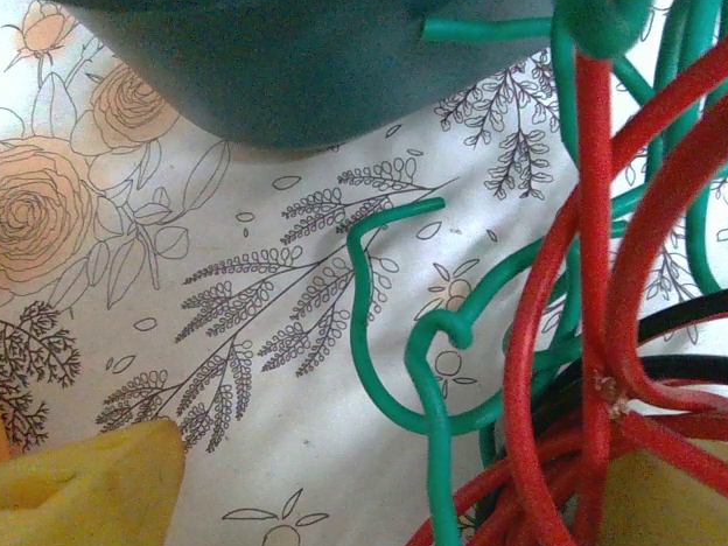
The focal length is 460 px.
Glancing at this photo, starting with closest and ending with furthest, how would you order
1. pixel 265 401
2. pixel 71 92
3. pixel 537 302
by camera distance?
pixel 537 302
pixel 265 401
pixel 71 92

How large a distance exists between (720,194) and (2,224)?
0.17 meters

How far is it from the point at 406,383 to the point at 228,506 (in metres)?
0.05

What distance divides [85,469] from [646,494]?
0.09m

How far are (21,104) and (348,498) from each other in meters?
0.13

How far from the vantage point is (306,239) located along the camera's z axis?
0.355ft

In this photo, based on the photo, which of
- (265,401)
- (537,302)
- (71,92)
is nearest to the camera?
(537,302)

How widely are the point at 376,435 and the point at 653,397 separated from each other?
54 millimetres

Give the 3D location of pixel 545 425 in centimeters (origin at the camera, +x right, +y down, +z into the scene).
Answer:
(3.4, 2.9, 8.5)

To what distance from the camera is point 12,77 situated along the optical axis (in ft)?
0.41

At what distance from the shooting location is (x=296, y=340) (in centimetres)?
10.3

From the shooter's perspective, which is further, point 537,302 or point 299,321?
point 299,321

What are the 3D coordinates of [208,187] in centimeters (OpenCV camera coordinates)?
(-3.9, -2.1, 11.3)

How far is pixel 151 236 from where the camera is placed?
0.11m

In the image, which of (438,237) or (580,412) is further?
(438,237)

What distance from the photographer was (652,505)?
0.07 meters

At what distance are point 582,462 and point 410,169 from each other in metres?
0.07

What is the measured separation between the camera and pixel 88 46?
12.6 centimetres

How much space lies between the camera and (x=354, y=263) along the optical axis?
105mm

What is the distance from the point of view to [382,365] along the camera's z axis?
101 mm

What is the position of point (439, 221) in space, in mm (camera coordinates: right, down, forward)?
(18, -12, 106)

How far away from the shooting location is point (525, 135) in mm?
109
